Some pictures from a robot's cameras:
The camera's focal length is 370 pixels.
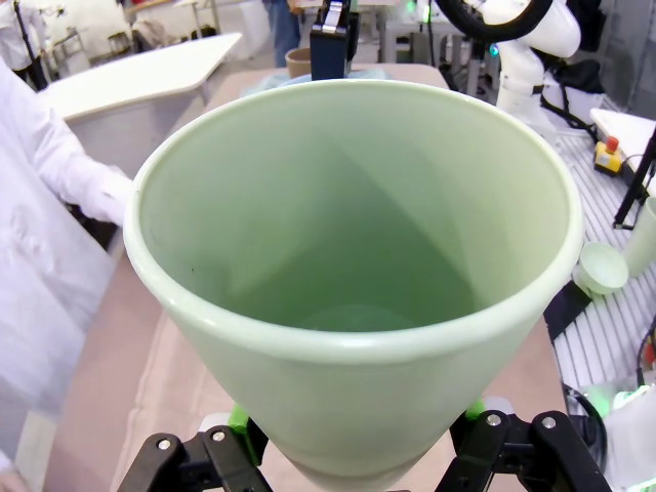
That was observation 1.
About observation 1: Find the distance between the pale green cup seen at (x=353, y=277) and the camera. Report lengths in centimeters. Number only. 14.4
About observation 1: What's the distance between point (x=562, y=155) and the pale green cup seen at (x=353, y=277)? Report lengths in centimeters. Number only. 102.3
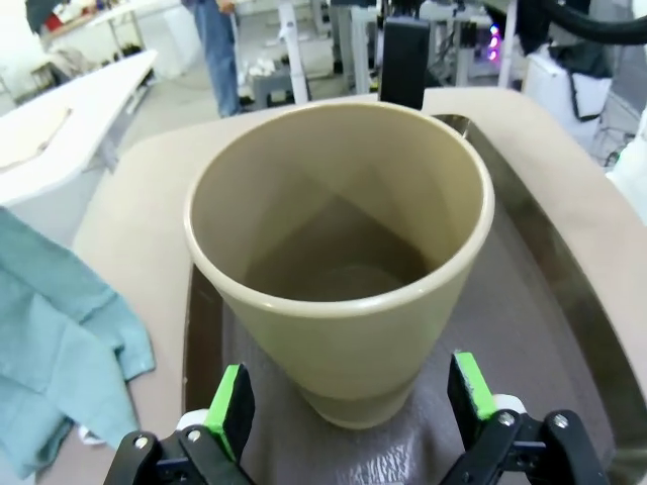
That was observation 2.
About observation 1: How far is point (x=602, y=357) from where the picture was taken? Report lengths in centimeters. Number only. 49.4
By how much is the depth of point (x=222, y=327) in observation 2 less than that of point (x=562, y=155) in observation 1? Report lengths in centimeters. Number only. 62.1
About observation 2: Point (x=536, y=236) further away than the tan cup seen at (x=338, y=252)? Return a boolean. True
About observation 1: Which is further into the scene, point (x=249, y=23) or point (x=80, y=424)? point (x=249, y=23)
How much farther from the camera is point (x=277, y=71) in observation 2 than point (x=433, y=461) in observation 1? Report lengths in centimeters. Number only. 159.4
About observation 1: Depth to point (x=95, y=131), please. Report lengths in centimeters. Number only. 115.9
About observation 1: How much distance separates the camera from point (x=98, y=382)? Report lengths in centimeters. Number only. 38.1
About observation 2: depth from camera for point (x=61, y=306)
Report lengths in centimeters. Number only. 24.5
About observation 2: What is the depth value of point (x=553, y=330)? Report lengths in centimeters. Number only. 22.6
